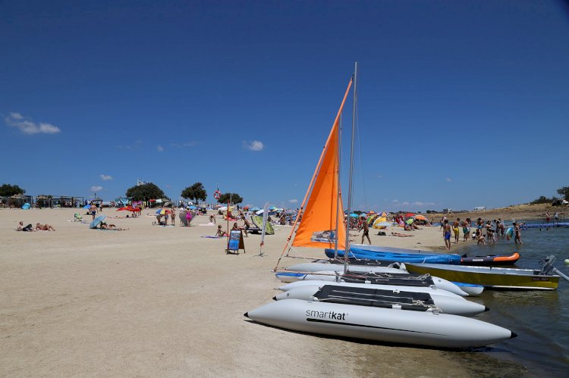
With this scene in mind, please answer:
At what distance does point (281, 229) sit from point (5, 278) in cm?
2873

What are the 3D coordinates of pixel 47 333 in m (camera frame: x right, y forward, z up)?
(-4.34, 6.10, -2.66)

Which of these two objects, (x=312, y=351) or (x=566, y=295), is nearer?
(x=312, y=351)

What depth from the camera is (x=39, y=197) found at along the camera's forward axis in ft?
246

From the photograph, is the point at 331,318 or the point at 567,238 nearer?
the point at 331,318

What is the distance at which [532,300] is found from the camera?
426 inches

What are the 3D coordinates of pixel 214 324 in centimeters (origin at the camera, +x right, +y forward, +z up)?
(-147, 699, -285)

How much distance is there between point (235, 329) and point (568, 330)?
8.28 metres

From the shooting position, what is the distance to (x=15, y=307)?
749 centimetres

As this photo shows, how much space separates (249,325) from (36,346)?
3.75 m

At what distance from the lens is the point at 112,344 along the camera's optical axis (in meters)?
5.73

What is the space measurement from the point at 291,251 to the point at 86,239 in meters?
13.1

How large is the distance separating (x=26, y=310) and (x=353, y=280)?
8000mm

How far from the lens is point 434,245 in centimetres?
2770

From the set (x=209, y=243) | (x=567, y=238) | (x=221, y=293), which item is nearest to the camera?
(x=221, y=293)

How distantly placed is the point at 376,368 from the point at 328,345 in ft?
3.60

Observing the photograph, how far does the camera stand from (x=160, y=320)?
7.03 m

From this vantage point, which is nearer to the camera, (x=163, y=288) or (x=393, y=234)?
(x=163, y=288)

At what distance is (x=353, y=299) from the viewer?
740cm

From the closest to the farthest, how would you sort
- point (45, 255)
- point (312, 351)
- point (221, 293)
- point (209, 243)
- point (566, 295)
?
point (312, 351)
point (221, 293)
point (566, 295)
point (45, 255)
point (209, 243)

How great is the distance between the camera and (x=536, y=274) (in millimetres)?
11977

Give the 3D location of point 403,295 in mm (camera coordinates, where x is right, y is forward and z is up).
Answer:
(2857, 8008, -2574)

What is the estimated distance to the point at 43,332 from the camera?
6.12 meters
